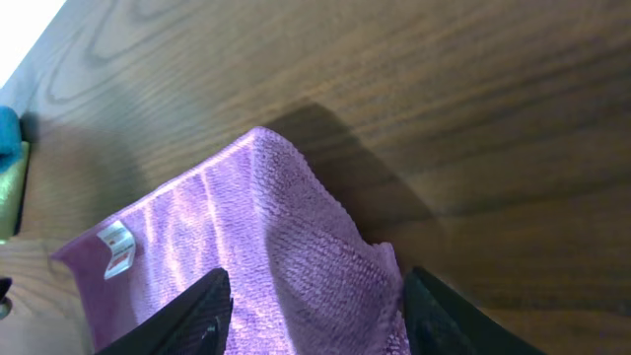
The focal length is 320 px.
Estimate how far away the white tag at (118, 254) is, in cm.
21.6
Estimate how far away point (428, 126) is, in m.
0.114
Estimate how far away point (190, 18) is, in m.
0.210
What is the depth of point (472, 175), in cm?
10.4
